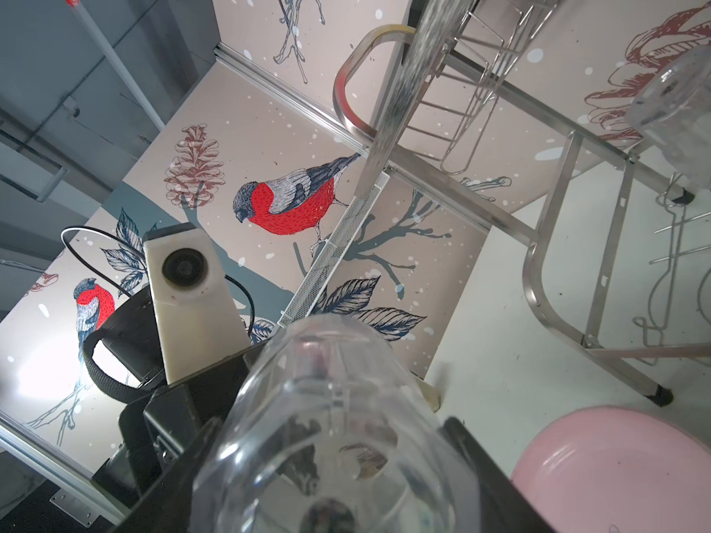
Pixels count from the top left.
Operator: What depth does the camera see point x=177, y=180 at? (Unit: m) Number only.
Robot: 0.798
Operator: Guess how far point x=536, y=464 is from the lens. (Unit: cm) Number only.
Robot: 32.5
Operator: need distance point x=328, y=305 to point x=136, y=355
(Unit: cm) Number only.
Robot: 60.6
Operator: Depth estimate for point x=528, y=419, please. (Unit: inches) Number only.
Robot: 16.2
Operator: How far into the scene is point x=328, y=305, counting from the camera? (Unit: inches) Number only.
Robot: 31.8
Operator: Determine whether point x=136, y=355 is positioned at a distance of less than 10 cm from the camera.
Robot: No.
